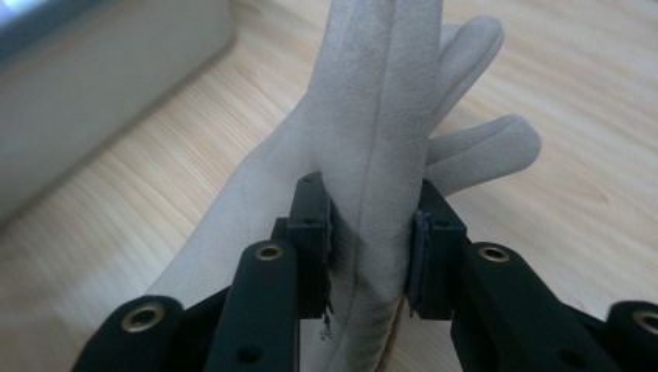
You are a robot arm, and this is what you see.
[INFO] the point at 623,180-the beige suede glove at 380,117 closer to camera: the beige suede glove at 380,117
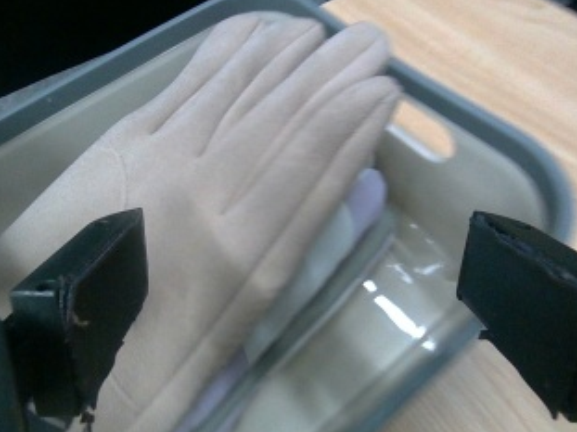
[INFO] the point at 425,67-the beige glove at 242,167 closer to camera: the beige glove at 242,167
